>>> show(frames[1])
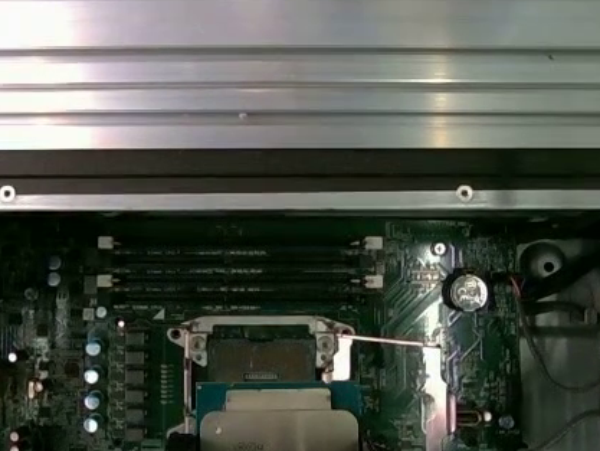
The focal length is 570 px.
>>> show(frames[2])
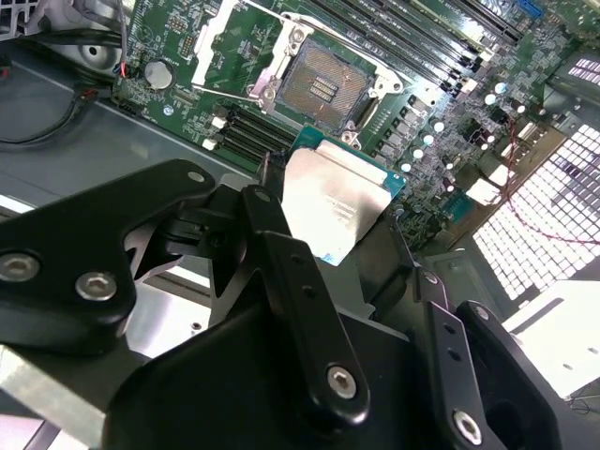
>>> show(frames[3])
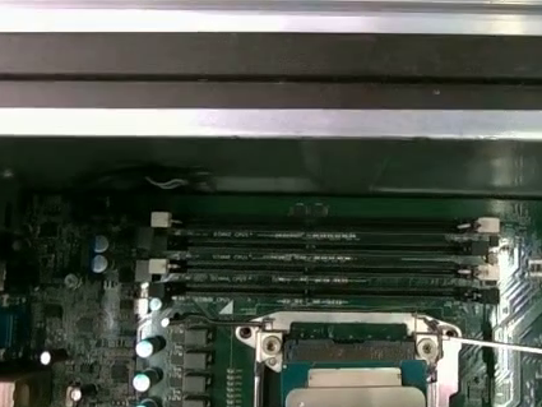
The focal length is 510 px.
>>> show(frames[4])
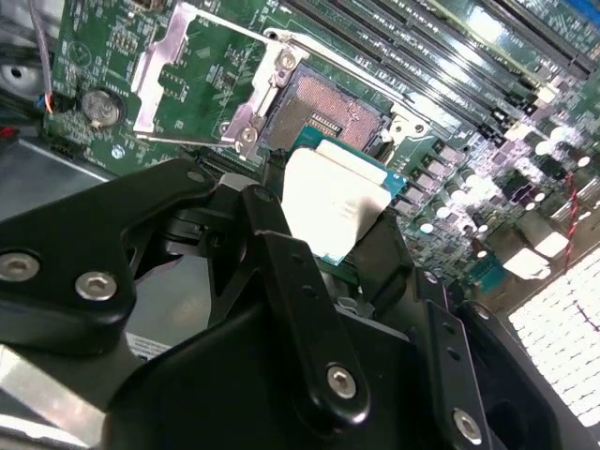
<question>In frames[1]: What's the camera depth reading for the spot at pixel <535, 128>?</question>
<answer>35.9 cm.</answer>
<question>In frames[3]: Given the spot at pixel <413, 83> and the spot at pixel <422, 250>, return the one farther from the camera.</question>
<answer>The spot at pixel <422, 250>.</answer>
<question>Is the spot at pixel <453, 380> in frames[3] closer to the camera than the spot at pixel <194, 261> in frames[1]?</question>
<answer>Yes.</answer>
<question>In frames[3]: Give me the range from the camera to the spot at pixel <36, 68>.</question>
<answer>9.3 cm.</answer>
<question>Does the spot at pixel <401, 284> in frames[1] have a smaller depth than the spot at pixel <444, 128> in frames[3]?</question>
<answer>No.</answer>
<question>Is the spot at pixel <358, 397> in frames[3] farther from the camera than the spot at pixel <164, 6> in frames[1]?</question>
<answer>No.</answer>
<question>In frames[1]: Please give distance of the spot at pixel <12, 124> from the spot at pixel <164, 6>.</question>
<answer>11.9 cm.</answer>
